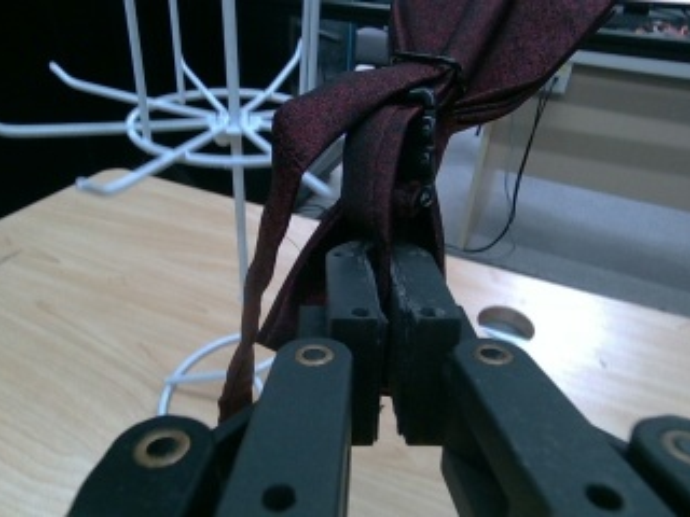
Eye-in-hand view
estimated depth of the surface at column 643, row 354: 0.392 m
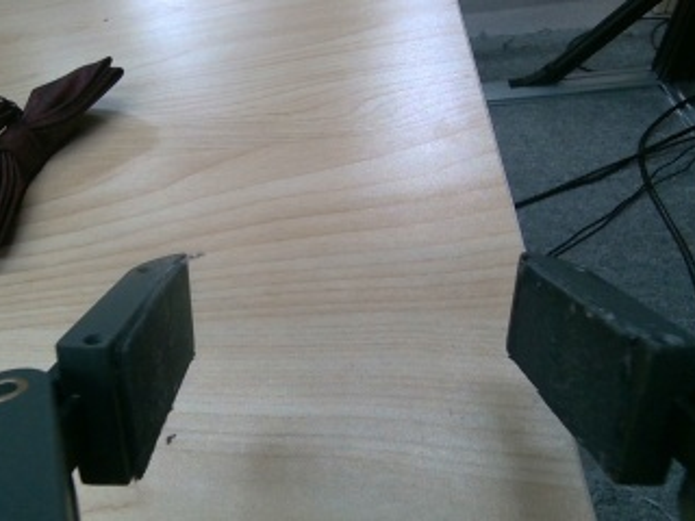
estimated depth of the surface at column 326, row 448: 0.119 m
